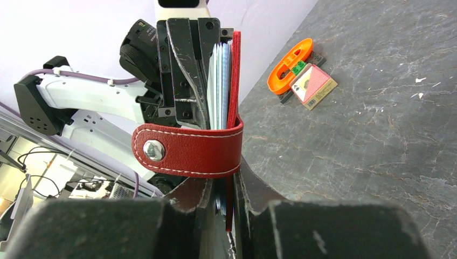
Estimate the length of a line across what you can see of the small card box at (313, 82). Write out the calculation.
True size ≈ 6.6 cm
Opposite edges: (298, 98), (324, 72)
Size in the image = √((324 − 298)² + (98 − 72)²) = 37 px
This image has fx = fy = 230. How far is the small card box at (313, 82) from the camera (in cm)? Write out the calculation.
Depth = focal length × true size ÷ size in the image = 230 × 6.6 ÷ 37 = 41.0 cm
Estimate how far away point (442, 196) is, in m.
0.201
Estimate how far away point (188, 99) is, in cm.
22.4
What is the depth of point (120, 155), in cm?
47.6
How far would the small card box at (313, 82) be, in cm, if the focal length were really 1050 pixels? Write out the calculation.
Depth = focal length × true size ÷ size in the image = 1050 × 6.6 ÷ 37 = 187.3 cm
